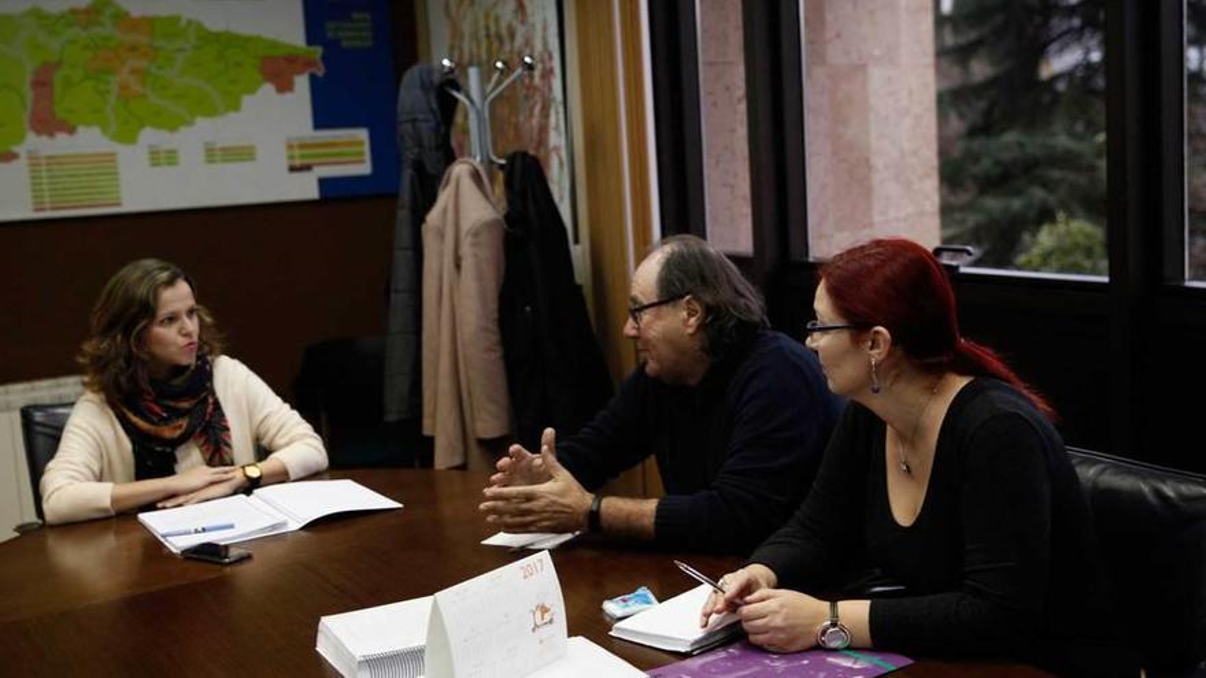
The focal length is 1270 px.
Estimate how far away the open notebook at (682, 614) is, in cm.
172.9
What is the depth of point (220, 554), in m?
2.293
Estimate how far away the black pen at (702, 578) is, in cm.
188.1
